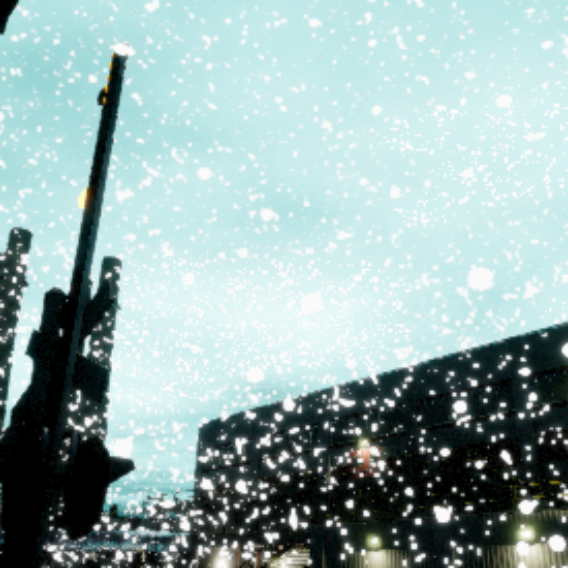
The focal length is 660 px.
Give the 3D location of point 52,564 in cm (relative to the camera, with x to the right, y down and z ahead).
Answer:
(-2523, 3114, 7461)

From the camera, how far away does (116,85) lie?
633 cm

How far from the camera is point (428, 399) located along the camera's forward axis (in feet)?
134

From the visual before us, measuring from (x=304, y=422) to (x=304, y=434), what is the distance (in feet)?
2.96

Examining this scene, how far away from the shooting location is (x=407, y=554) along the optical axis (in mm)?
29484

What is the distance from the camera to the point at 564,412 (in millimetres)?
33688

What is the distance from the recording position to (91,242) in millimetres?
5782

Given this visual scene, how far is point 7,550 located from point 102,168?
10.6 feet

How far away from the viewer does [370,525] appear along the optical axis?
31.6 meters

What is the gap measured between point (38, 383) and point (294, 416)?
4574 cm

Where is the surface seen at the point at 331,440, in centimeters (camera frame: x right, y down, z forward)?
(352, 1122, 4671)

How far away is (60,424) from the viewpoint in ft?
17.2

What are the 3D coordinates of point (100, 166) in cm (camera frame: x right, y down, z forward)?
(-163, -105, 606)

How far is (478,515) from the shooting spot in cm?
2702

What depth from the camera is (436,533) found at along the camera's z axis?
28325 mm

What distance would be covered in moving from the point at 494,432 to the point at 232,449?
83.8 ft

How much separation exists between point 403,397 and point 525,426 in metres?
8.94

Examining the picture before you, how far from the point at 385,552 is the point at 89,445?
92.9 feet
